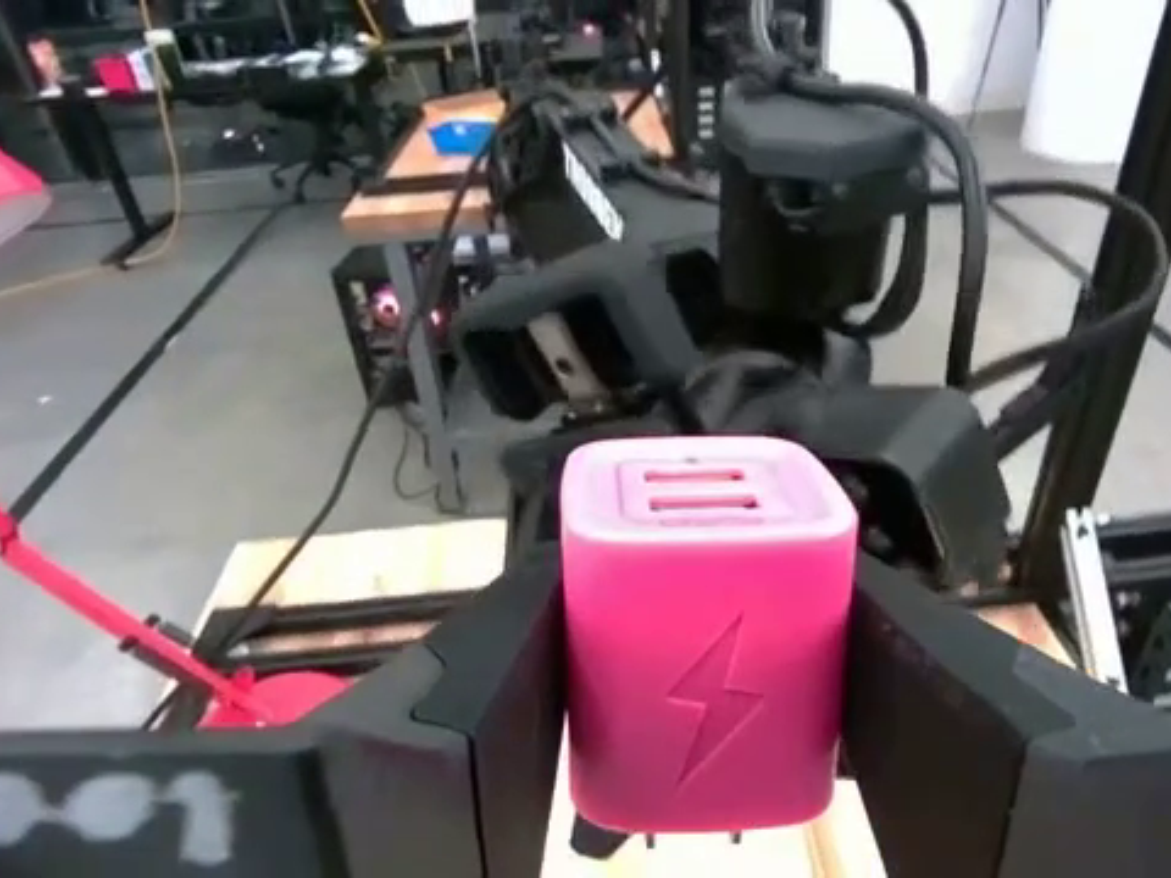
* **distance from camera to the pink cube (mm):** 83
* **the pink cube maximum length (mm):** 47
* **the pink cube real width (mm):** 31
